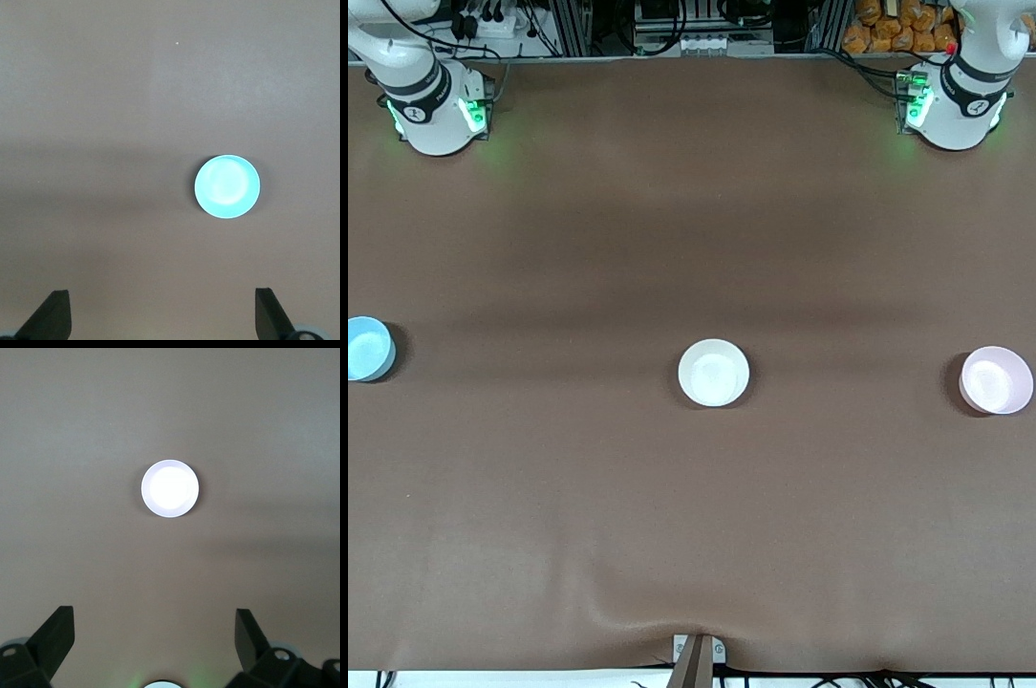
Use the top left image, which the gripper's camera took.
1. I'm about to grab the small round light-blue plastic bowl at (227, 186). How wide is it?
0.123 m
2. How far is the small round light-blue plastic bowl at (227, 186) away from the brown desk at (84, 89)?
0.324 m
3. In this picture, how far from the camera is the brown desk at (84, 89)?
0.577 m
